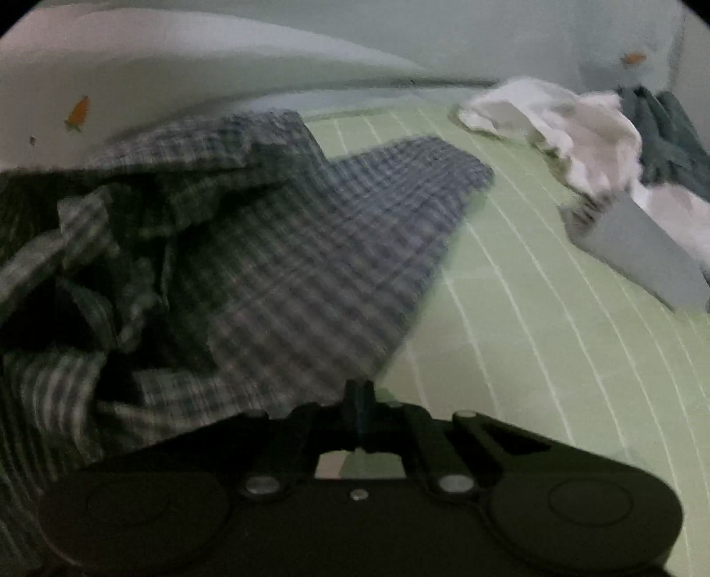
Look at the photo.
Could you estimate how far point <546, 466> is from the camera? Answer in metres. Looks like 0.056 meters.
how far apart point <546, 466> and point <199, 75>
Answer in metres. 0.432 meters
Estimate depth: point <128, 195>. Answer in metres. Maybe 0.146 meters.
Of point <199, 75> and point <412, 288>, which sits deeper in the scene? It would be point <199, 75>.
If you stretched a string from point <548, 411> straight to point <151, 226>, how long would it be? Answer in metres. The distance is about 0.251 meters.
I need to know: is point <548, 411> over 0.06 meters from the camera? yes
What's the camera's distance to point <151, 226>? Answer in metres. The depth is 0.167 meters.
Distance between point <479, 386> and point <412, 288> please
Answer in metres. Roughly 0.070 meters.
